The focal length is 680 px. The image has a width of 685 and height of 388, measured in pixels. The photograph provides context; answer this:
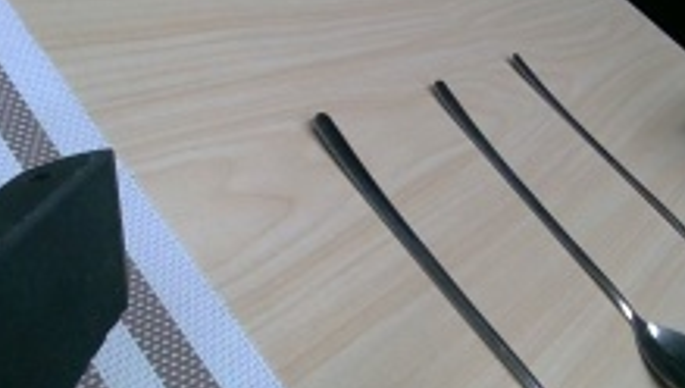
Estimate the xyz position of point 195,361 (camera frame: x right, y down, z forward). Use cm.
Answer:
(-3.6, 4.1, 17.5)

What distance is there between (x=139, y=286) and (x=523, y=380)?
123mm

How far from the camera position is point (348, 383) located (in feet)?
0.629

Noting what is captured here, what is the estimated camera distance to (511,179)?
29.2 centimetres

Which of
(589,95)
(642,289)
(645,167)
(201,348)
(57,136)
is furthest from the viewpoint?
(589,95)

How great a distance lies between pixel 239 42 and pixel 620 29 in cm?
35.2

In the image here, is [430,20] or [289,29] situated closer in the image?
[289,29]

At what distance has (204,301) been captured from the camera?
0.614 feet

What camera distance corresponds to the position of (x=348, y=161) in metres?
0.249

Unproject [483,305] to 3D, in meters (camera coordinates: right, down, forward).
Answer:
(0.049, 0.038, 0.236)

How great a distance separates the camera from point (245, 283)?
0.197 m

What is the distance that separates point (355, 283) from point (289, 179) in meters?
0.042

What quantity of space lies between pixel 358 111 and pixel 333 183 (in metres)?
0.046

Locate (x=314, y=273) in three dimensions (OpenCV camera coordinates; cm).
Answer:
(-0.8, 2.4, 21.1)

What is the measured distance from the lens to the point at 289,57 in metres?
0.277

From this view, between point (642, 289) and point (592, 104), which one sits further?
point (592, 104)

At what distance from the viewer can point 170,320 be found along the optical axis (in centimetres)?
17.9

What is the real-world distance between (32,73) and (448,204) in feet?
0.498

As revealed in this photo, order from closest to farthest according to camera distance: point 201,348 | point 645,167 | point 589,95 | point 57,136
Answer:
point 201,348
point 57,136
point 645,167
point 589,95

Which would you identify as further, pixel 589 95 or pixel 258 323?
pixel 589 95

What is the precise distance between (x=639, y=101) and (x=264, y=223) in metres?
0.307

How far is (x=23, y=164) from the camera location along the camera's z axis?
0.187 meters

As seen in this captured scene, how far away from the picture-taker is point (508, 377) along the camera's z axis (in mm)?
219
